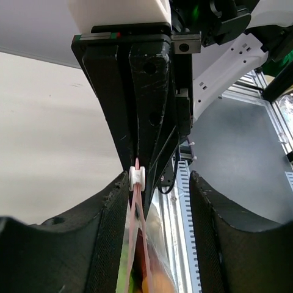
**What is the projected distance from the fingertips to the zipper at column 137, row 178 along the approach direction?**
Roughly 1.0 centimetres ahead of the tips.

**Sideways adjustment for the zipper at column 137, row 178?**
1.5 centimetres to the left.

